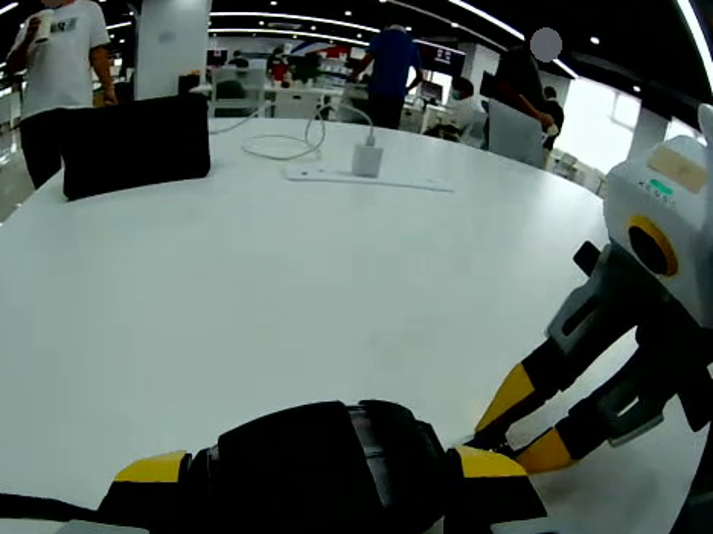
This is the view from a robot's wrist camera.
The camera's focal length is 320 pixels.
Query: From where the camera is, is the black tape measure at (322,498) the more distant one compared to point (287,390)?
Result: No
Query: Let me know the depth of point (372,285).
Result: About 271 mm
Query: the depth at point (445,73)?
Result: About 3450 mm
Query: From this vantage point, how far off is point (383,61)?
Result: About 2455 mm
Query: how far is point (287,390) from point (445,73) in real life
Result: About 4301 mm
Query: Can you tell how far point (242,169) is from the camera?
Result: About 463 mm
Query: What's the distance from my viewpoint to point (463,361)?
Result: About 216 mm
